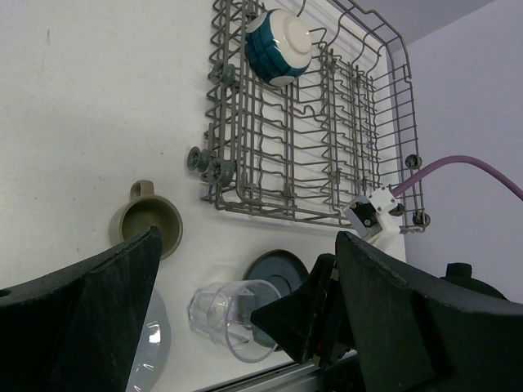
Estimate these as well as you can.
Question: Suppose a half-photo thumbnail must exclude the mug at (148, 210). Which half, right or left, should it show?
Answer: Right

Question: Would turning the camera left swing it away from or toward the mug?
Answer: Toward

